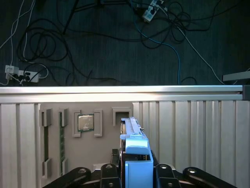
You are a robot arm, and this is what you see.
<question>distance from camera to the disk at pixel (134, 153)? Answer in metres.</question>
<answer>approximately 0.117 m</answer>
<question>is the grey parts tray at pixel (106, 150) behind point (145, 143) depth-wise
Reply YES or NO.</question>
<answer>YES</answer>
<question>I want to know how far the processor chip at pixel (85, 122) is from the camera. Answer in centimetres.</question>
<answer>approximately 34.0 cm</answer>
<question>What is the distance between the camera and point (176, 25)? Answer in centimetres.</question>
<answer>approximately 122.7 cm</answer>
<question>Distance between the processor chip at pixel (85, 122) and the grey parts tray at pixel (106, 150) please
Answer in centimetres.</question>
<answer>approximately 8.0 cm</answer>
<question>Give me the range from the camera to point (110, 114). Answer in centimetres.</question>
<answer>approximately 35.1 cm</answer>
